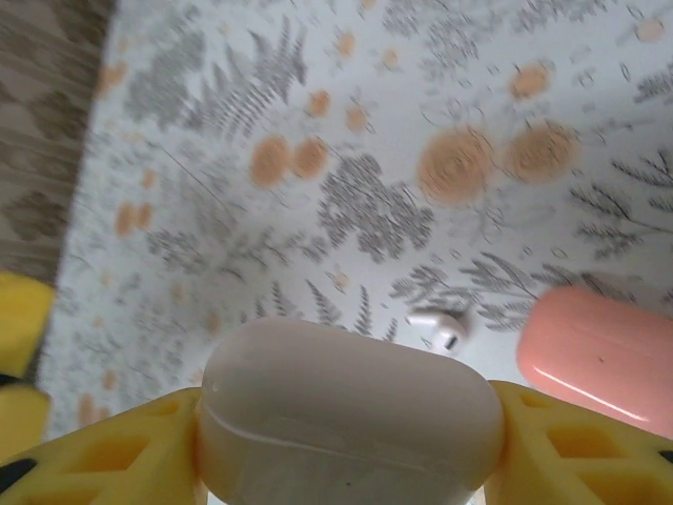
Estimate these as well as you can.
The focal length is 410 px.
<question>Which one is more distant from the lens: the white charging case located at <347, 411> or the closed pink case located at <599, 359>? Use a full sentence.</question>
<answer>Of the white charging case located at <347, 411> and the closed pink case located at <599, 359>, the one farther from the camera is the closed pink case.</answer>
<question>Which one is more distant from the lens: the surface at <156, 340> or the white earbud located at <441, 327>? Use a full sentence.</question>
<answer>Of the surface at <156, 340> and the white earbud located at <441, 327>, the one farther from the camera is the surface at <156, 340>.</answer>
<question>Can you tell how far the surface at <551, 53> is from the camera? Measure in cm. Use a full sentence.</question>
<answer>Looking through the camera, the surface at <551, 53> is about 19.7 cm away.</answer>
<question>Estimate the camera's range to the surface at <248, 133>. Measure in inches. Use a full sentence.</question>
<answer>Measured from the camera, the surface at <248, 133> is 13.0 in away.</answer>
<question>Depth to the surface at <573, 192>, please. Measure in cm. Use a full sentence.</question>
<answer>Seen from the camera, the surface at <573, 192> lies at a depth of 18.2 cm.</answer>
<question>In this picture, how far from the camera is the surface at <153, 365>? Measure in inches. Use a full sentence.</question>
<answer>From the lens, the surface at <153, 365> is about 14.1 in away.</answer>
